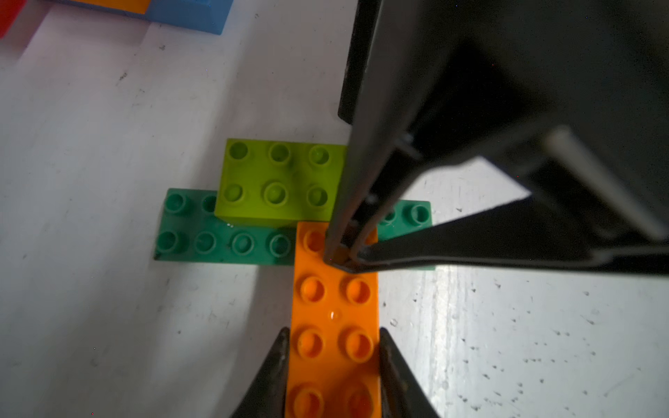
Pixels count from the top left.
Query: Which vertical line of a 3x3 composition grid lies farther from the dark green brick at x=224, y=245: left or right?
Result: Right.
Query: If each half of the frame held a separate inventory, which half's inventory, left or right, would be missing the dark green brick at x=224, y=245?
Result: Right.
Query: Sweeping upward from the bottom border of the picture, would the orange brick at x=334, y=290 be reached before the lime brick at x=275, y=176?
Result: Yes.
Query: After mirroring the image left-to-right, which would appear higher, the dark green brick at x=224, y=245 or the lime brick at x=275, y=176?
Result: The lime brick.
